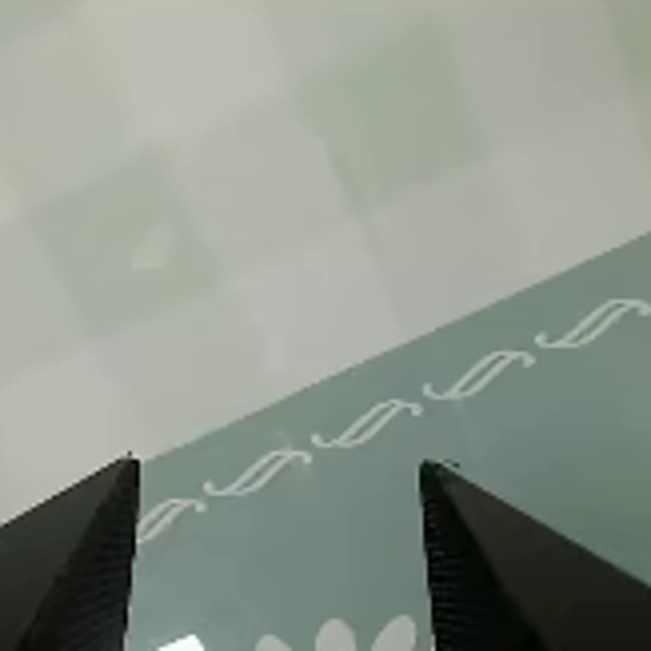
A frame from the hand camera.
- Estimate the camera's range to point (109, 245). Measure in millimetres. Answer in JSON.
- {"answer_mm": 253}
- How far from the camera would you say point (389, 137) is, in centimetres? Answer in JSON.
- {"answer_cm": 25.1}
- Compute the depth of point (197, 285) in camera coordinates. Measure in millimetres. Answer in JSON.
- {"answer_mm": 259}
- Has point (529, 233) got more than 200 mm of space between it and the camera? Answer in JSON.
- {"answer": true}
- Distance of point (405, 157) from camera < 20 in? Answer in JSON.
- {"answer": true}
